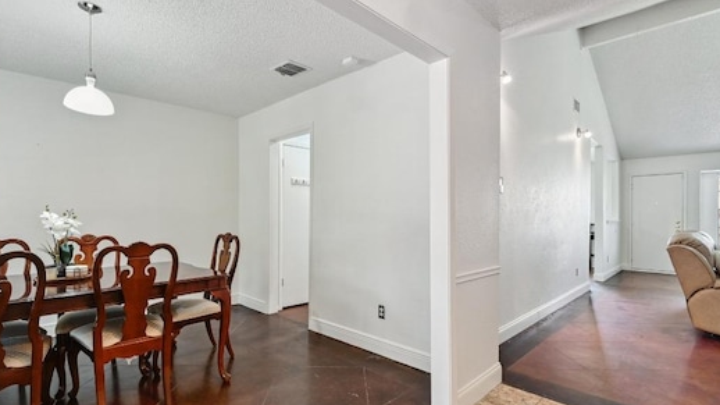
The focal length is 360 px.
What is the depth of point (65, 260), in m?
2.586
